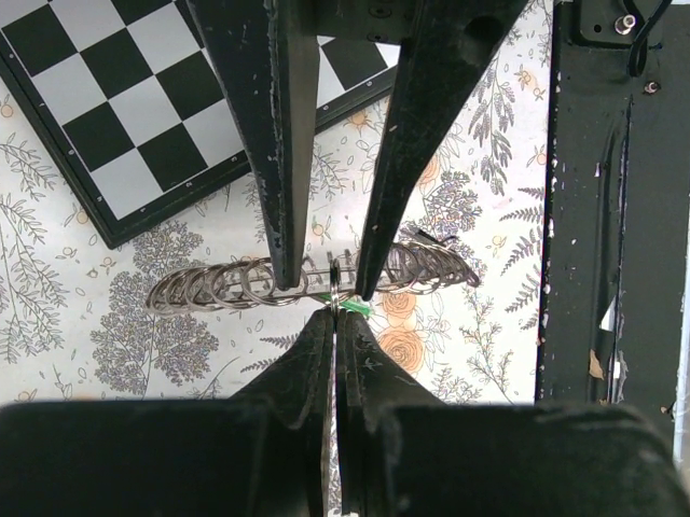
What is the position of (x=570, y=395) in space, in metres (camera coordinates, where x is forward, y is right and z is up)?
(0.374, 0.184, -0.112)

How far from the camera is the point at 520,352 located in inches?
14.52

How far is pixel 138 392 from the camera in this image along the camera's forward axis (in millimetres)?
341

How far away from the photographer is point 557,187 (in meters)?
0.364

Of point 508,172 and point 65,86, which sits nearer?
point 65,86

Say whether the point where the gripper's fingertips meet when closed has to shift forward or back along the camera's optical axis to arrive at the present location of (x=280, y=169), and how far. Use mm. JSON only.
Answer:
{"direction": "back", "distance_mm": 42}

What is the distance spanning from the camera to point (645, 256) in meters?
0.373

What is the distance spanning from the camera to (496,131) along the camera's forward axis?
0.359 metres

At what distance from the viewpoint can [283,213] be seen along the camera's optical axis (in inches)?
4.56

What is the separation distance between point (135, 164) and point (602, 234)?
14.01 inches

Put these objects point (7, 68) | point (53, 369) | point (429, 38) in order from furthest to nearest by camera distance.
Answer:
point (53, 369)
point (7, 68)
point (429, 38)

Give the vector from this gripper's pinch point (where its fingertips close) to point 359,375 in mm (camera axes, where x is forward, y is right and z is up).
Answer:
(-60, 4, -2)

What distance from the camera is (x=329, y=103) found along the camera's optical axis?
32.6cm

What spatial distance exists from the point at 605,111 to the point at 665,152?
0.062 m

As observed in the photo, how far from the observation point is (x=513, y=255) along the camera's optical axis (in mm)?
365

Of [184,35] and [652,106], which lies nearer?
[184,35]

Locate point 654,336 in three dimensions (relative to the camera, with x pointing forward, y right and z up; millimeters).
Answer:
(377, 256, -65)

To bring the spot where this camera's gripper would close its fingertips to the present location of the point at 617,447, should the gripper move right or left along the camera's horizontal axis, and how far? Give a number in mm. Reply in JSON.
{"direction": "right", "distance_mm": 20}

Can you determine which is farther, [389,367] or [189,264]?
[189,264]

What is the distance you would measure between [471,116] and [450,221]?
0.082 metres

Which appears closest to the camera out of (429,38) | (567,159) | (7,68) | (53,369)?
(429,38)

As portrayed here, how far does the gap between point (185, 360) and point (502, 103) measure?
31.0cm

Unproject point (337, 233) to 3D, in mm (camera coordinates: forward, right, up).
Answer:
(350, -5, 19)

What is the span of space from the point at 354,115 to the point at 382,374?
0.944 ft

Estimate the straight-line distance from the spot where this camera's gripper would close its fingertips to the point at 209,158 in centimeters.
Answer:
21.2

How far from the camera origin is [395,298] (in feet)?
1.168

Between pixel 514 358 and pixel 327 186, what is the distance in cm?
20.1
